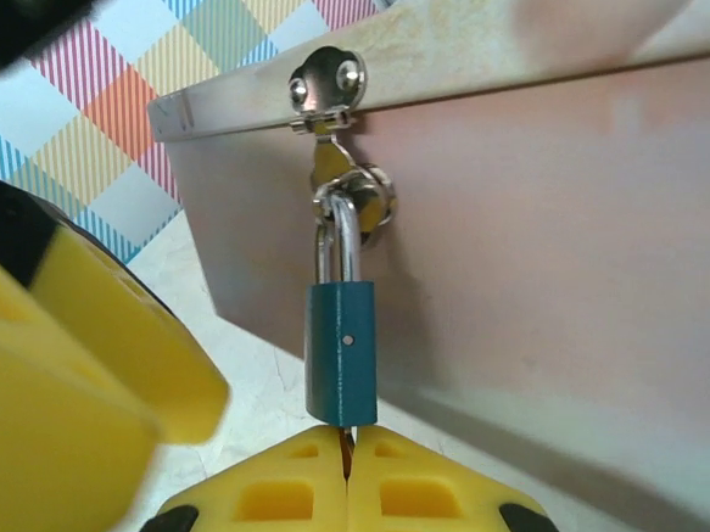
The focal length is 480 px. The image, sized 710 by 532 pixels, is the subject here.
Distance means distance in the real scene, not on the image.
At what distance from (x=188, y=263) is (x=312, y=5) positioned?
453mm

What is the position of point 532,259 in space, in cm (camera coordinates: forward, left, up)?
(7.2, -2.6, 0.1)

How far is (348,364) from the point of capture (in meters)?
0.08

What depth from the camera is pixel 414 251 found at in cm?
8.9

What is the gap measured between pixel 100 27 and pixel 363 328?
665 mm

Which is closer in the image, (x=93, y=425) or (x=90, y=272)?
(x=93, y=425)

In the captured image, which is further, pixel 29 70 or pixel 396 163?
pixel 29 70

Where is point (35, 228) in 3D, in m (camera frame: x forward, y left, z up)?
(0.118, 0.081, 0.010)

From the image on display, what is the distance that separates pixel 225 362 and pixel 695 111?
1.067 ft

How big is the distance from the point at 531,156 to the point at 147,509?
0.31 m

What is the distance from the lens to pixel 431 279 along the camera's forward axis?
0.09 m

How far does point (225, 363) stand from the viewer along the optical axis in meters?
0.34

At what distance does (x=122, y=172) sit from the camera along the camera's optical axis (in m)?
0.64

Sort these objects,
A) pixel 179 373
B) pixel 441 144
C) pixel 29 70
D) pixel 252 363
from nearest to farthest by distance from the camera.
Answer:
pixel 441 144 → pixel 179 373 → pixel 252 363 → pixel 29 70

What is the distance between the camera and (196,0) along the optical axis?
62.7 cm

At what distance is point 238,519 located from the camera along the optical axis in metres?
0.06

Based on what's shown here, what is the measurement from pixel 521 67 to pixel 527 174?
0.046 feet

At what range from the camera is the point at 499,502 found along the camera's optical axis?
6.4 cm

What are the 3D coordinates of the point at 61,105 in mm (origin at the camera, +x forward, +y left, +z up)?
(582, 366, 201)

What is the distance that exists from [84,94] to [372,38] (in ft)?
2.12

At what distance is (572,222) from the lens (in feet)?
0.21

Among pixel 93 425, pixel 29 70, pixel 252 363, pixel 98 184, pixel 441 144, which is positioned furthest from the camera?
pixel 98 184
